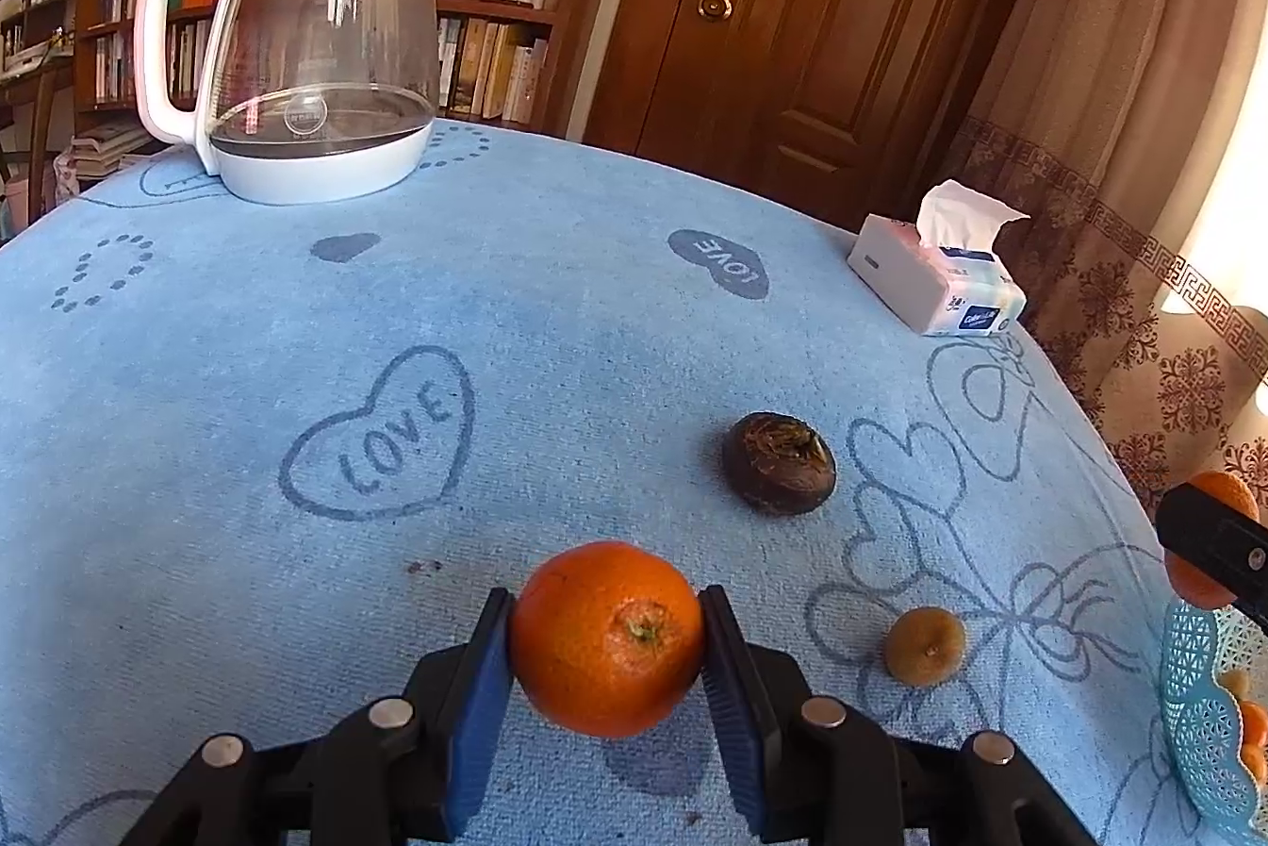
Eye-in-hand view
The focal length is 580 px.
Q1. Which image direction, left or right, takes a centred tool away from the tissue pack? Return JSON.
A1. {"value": "left"}

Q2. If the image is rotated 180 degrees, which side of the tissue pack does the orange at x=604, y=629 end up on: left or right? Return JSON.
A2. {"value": "right"}

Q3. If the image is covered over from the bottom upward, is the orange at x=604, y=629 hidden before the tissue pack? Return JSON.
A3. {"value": "yes"}

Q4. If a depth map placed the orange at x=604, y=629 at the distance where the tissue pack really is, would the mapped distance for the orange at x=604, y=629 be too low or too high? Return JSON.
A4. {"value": "too high"}

